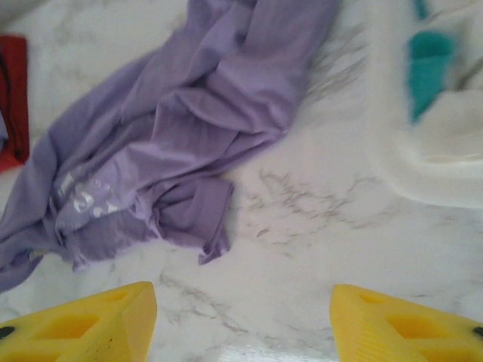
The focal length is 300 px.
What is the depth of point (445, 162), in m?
0.177
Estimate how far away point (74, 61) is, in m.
0.442
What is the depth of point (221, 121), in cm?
30.5
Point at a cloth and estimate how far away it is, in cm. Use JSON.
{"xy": [13, 154], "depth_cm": 47.0}
